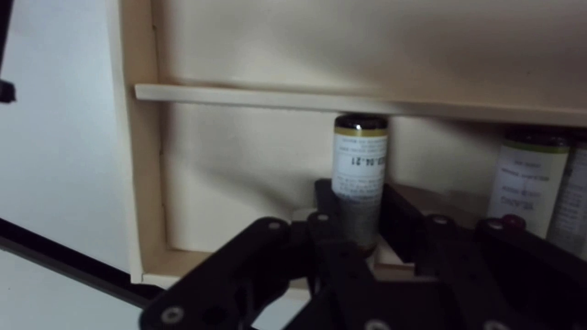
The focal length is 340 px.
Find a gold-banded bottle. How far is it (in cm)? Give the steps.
Location: (360, 156)
Edges: (331, 182), (383, 184)
Size in the image = √((383 - 331)² + (184 - 182)²) = 52 px
Real size ≈ 2.3 cm
Distance from the camera = focal length × real size / size in the image = 340 × 2.3 / 52 = 15.0 cm
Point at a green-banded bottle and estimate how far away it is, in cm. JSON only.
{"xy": [527, 181], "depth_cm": 14.6}
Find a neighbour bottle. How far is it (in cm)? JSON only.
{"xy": [572, 197], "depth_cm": 15.0}
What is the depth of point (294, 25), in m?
0.153
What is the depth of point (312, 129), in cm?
16.5
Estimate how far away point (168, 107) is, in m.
0.166
